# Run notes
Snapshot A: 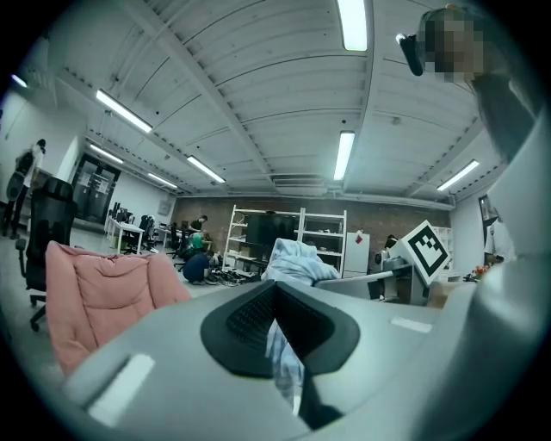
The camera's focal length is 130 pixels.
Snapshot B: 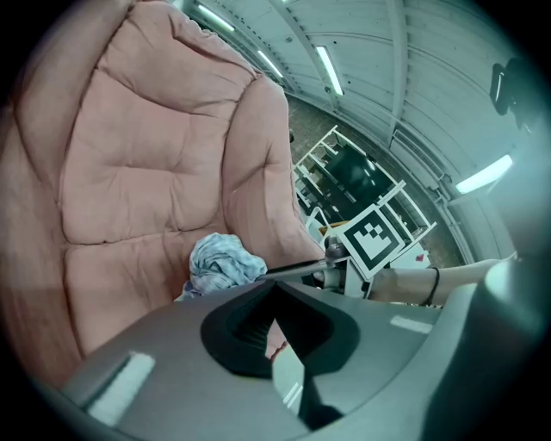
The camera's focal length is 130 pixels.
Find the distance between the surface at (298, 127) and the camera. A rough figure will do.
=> 383cm or so.
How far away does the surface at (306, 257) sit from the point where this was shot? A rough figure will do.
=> It's about 28cm away.
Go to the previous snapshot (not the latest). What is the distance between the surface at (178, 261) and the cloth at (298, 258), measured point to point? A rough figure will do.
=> That's roughly 422cm.
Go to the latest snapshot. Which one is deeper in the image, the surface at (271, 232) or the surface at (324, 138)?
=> The surface at (324, 138) is the farther one.
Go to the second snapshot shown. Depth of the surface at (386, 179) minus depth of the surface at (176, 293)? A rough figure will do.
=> Around 185cm, I think.
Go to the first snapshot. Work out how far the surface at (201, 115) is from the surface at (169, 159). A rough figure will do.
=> Around 230cm.
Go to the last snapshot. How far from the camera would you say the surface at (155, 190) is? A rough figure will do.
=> I'd say 22cm.
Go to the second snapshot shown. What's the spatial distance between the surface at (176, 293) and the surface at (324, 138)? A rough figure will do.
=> It's about 373cm.
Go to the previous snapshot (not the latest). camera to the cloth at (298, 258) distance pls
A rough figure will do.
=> Somewhere near 17cm.
